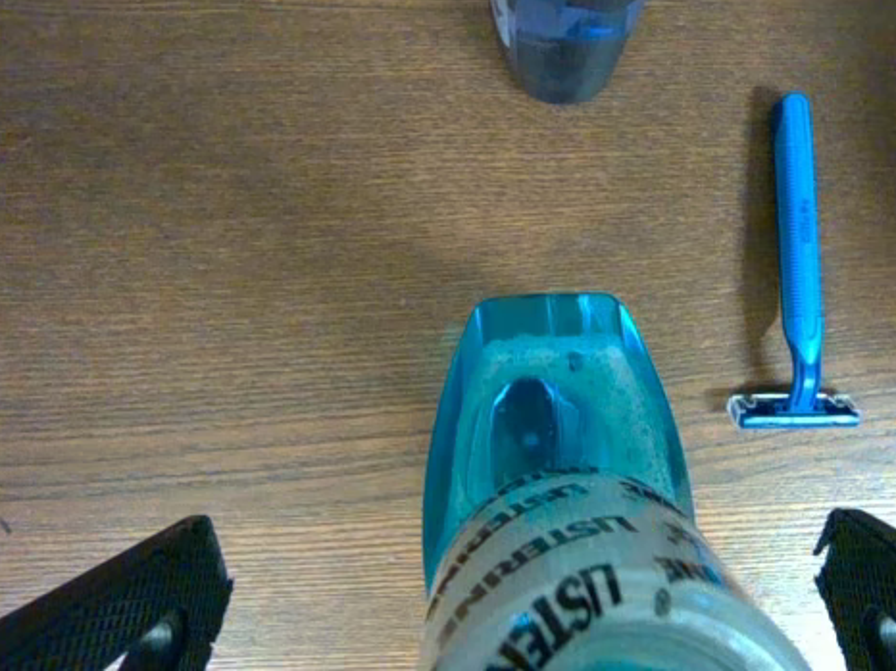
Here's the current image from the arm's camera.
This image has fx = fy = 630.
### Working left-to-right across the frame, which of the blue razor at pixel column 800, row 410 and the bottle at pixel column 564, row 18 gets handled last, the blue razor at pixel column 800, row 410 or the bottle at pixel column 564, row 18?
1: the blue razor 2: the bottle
1: the blue razor

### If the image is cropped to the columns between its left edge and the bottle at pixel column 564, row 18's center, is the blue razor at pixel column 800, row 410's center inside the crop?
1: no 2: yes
1: no

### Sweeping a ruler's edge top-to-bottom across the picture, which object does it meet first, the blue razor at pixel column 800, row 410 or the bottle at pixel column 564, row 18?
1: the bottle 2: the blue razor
1: the bottle

